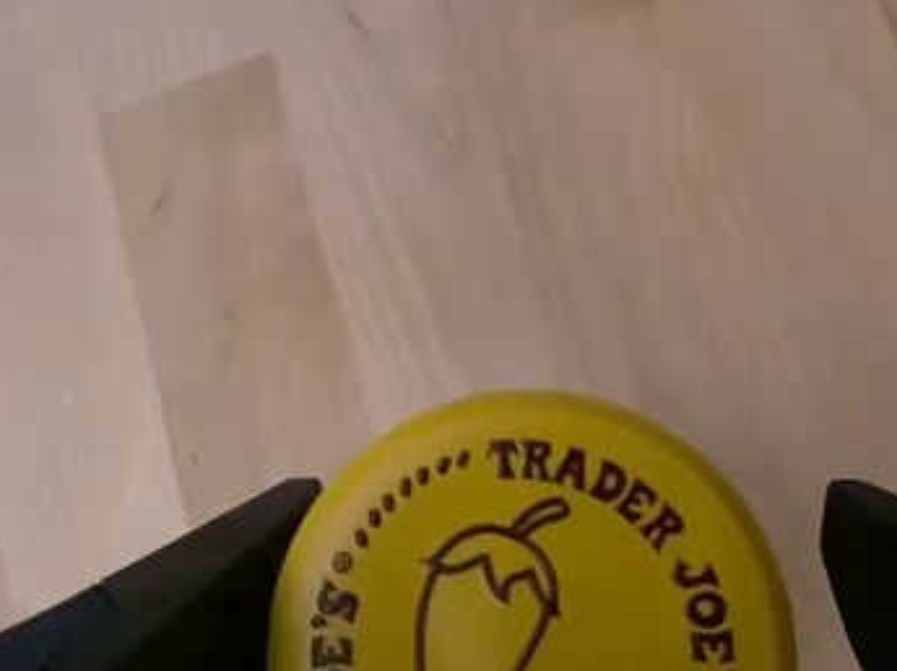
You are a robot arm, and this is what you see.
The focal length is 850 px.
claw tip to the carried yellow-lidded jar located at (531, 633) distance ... 0.035 metres.
